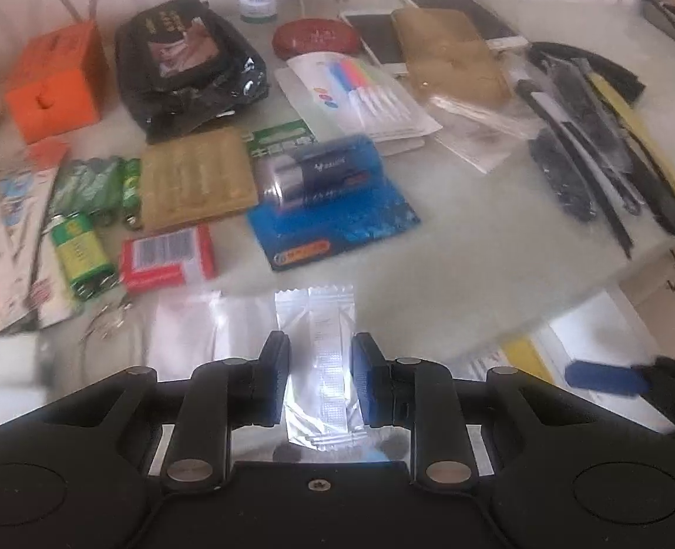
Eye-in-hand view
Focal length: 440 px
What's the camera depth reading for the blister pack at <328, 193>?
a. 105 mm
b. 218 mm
b. 218 mm
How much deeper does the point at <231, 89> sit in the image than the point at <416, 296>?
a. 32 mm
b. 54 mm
b. 54 mm
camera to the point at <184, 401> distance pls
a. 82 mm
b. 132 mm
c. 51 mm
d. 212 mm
a. 82 mm
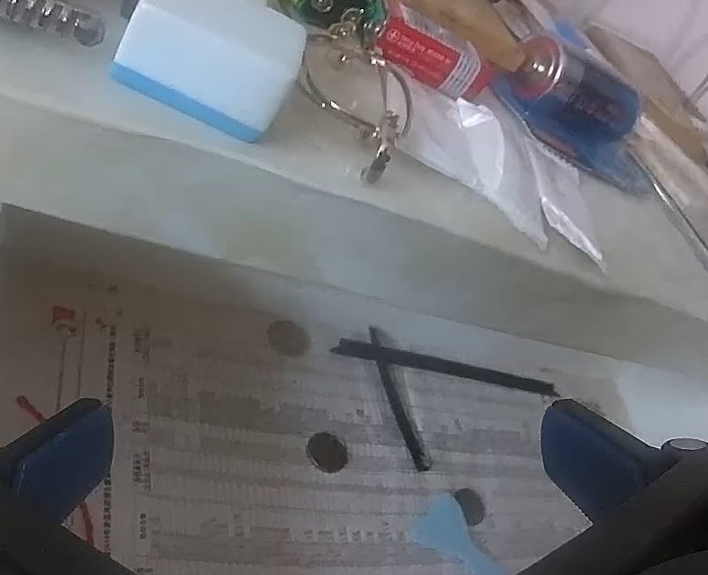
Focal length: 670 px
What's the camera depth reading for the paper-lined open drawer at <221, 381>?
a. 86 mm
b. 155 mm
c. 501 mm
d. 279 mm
d. 279 mm
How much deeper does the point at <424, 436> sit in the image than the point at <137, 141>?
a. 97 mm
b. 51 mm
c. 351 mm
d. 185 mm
d. 185 mm
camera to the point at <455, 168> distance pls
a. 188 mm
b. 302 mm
a. 188 mm
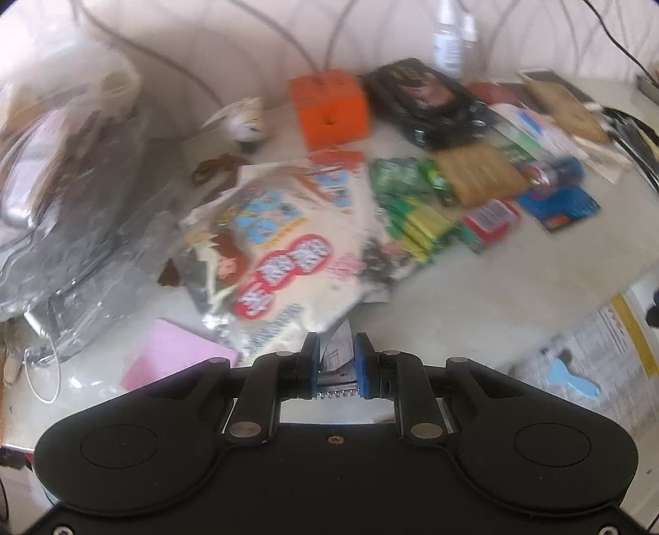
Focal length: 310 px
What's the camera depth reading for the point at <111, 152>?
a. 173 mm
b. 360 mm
a. 173 mm
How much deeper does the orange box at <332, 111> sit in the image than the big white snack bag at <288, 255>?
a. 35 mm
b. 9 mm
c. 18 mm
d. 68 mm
d. 68 mm
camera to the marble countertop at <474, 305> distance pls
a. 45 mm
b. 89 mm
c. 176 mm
c. 176 mm
